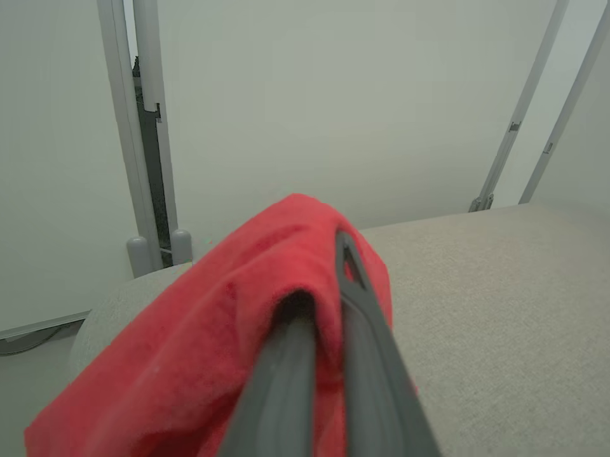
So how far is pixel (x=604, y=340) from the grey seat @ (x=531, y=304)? Looks like 0.086m.
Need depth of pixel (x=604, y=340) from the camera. Depth: 0.326m.
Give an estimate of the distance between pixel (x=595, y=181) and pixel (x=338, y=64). Estimated: 0.795m.
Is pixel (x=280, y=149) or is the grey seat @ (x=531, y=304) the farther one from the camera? Probably pixel (x=280, y=149).
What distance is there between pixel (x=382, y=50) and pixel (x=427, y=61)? Close to 0.141m.
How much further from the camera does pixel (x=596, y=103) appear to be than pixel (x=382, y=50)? 0.103m, approximately.
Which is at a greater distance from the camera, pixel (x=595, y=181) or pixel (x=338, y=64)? Pixel (x=595, y=181) is further.
